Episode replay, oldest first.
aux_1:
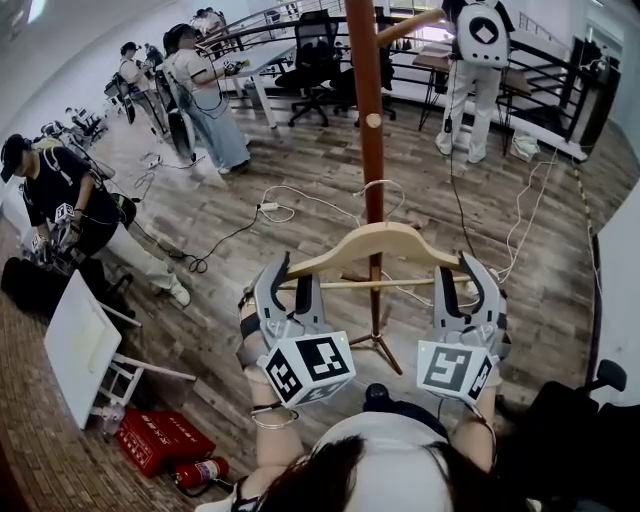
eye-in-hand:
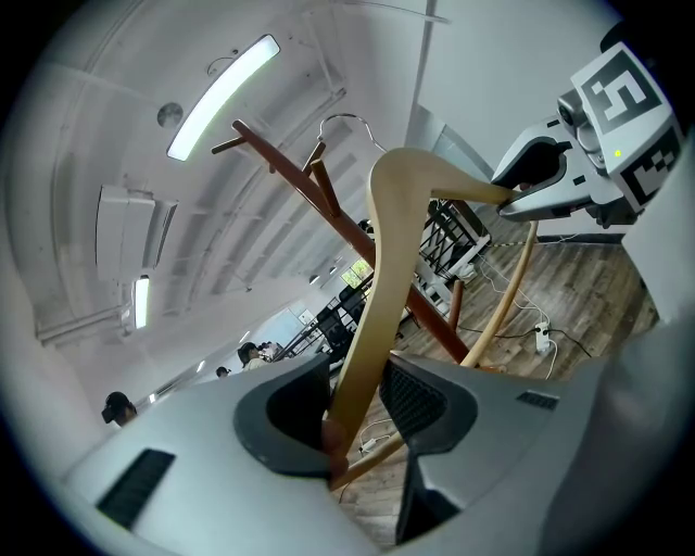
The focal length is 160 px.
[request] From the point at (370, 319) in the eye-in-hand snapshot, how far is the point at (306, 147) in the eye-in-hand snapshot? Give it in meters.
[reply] around 3.66 m
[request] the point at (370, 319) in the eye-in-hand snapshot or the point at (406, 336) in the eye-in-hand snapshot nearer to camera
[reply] the point at (370, 319) in the eye-in-hand snapshot
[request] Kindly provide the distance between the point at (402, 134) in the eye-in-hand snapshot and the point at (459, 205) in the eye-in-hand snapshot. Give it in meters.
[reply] around 1.49 m
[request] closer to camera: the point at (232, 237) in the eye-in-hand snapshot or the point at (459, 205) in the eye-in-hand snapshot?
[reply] the point at (459, 205) in the eye-in-hand snapshot
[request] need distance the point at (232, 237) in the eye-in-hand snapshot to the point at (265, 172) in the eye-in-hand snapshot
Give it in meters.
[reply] around 1.63 m
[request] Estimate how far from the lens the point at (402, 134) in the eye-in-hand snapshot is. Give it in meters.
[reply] around 1.96 m
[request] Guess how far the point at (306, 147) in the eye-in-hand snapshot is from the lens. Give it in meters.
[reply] around 2.62 m
